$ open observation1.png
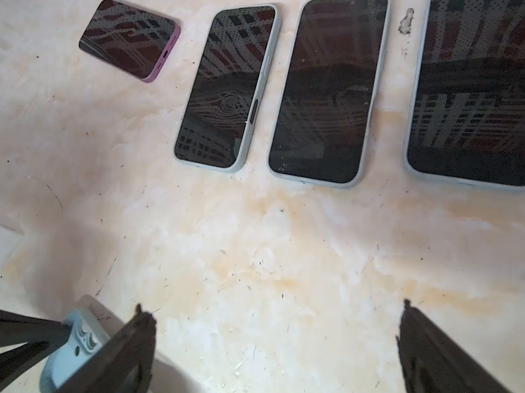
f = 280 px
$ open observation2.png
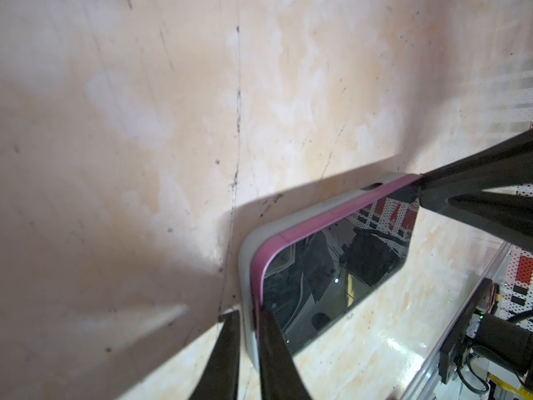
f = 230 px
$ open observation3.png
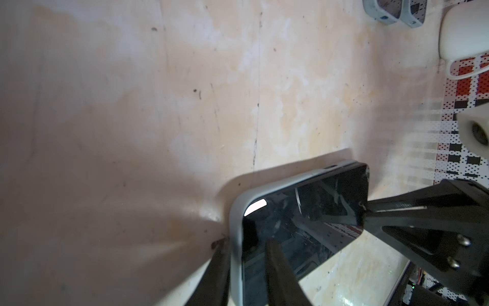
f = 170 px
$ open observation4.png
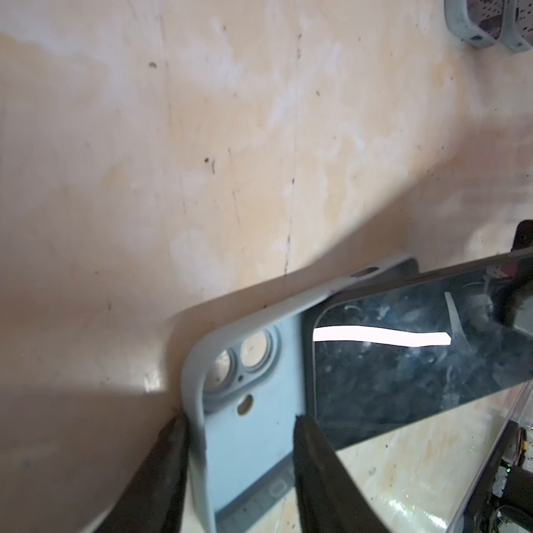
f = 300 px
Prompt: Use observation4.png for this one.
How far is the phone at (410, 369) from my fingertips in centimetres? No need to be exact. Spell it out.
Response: Nine centimetres

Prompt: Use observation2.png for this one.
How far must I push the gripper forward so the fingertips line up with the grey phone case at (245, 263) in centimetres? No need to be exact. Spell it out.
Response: One centimetre

